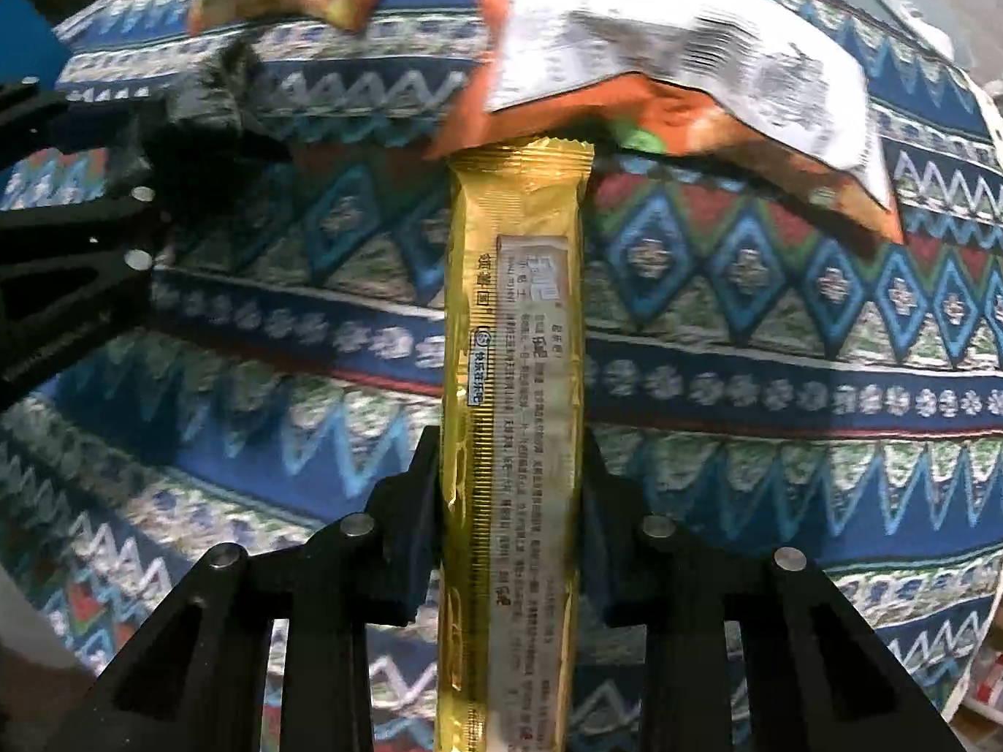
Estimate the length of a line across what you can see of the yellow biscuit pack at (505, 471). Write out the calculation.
Physical size ≈ 3.0 cm
Endpoints: (442, 470), (579, 474)
Size in pixels = √((579 - 442)² + (474 - 470)²) = 137 px
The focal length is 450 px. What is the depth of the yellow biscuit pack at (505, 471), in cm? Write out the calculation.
Distance from the camera = focal length × physical size / size in pixels = 450 × 3.0 / 137 = 9.9 cm
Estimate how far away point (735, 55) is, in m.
0.09
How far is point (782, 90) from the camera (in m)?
0.09
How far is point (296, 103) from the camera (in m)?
0.16
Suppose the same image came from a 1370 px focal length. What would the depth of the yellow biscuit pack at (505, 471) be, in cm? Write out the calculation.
Distance from the camera = focal length × physical size / size in pixels = 1370 × 3.0 / 137 = 30.0 cm
